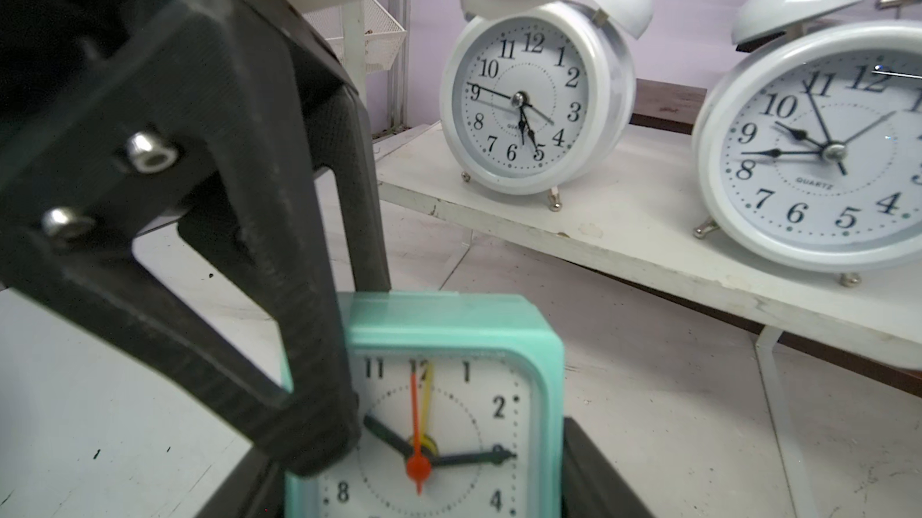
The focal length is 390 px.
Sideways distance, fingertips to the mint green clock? 0.4 cm right.
